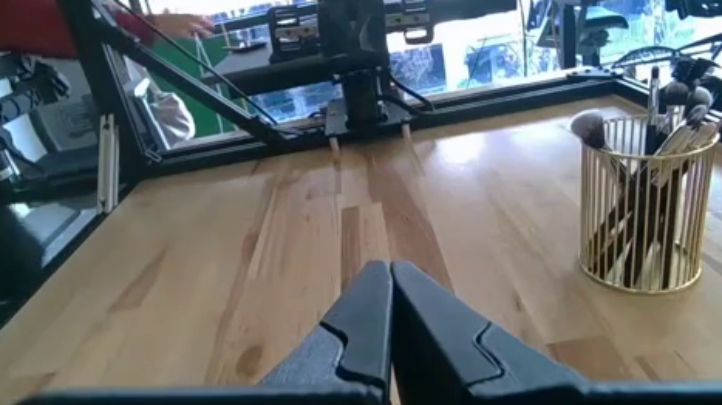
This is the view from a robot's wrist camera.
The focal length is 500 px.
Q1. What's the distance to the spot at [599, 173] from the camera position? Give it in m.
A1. 0.340 m.

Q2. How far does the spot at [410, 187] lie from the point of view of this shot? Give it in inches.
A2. 22.3 in.

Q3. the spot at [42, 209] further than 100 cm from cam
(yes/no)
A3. No.

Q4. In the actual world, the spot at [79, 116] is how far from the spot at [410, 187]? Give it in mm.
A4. 600 mm.

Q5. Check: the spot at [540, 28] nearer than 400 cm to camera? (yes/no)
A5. Yes.

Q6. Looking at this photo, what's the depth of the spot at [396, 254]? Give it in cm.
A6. 44.6 cm.

